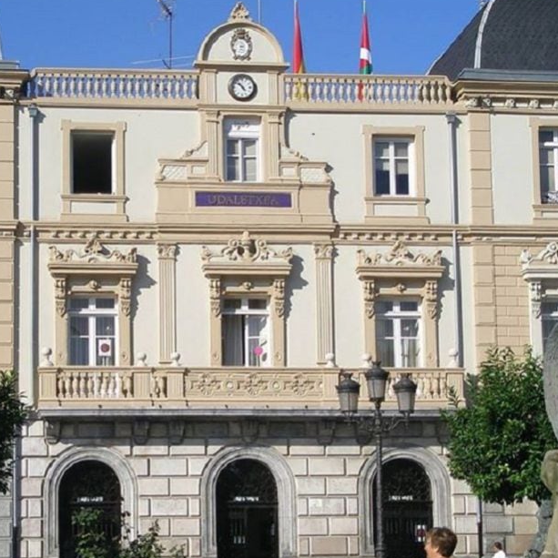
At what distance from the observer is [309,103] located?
36.0 meters

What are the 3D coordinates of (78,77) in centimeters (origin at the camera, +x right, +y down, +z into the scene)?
(-486, -488, 3541)

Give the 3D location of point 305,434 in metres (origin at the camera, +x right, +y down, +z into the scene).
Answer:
(0.63, 3.67, 34.21)

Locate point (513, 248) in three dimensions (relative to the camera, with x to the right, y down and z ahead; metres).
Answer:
(5.71, -0.72, 35.89)

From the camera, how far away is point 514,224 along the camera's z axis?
118 ft

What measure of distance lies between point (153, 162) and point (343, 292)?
5.55 meters

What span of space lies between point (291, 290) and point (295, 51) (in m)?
9.68

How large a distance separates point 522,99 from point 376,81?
364 cm

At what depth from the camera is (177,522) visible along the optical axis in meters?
33.3

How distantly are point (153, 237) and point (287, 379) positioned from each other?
4.66 meters

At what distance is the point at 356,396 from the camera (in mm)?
27706

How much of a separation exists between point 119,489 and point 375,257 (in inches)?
325

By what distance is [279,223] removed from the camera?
3506 cm

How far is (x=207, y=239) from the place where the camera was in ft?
114

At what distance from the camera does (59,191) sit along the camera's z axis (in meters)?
34.6

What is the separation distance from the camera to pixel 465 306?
35558 millimetres

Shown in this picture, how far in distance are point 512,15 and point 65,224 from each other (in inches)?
505

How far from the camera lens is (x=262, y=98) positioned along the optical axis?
35.7 metres
